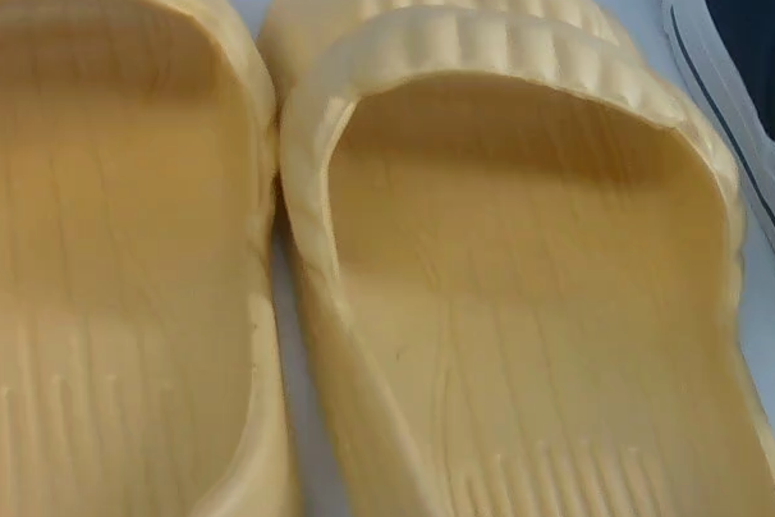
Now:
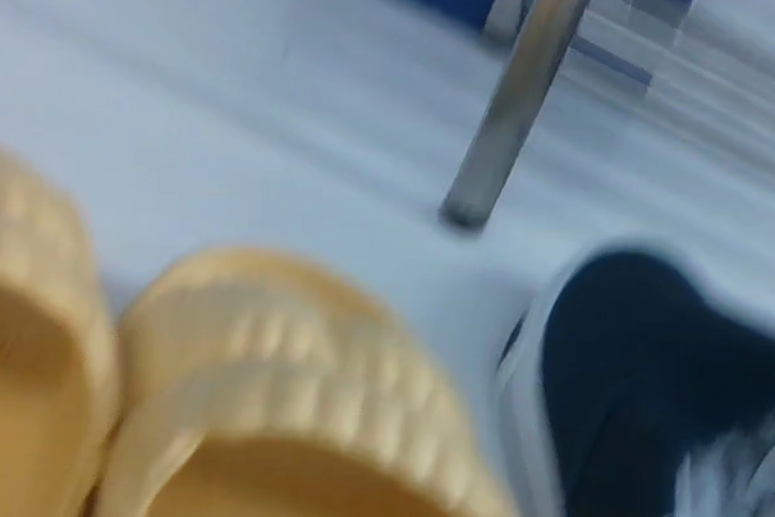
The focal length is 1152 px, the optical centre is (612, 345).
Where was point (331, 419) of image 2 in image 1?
[479, 48]
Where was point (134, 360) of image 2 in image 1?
[280, 52]
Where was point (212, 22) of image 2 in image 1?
out of view
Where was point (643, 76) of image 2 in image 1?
out of view
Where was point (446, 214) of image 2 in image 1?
out of view
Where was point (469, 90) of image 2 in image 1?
out of view
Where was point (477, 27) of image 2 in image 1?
out of view
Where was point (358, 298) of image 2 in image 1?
out of view
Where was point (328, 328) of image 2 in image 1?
out of view
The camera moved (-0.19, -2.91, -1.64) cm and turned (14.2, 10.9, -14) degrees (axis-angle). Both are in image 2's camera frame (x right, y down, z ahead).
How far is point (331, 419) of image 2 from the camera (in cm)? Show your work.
Same point in image 1: (479, 48)
Lens distortion: small
With the camera's turn undone = (479, 48) rotated by (-14.2, -10.9, 14) degrees = (302, 283)
Disparity in y = 283 - 419 = -136 px
Pixels from centre = 283 - 345 = -62 px
Depth = (focal length * move down - pixels from centre * move ahead) / disparity = (1152 * (-2.91) - (-62) * (-1.64)) / (-136) = (-3352.32 - 101.68) / (-136) = -3454 / (-136) = 25.4 cm
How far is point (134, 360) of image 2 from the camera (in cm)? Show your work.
Same point in image 1: (280, 52)
Lens distortion: small
With the camera's turn undone = (280, 52) rotated by (-14.2, -10.9, 14) degrees = (98, 232)
Disparity in y = 232 - 360 = -128 px
Pixels from centre = 232 - 345 = -113 px
Depth = (focal length * move down - pixels from centre * move ahead) / disparity = (1152 * (-2.91) - (-113) * (-1.64)) / (-128) = (-3352.32 - 185.32) / (-128) = -3537.64 / (-128) = 27.6 cm
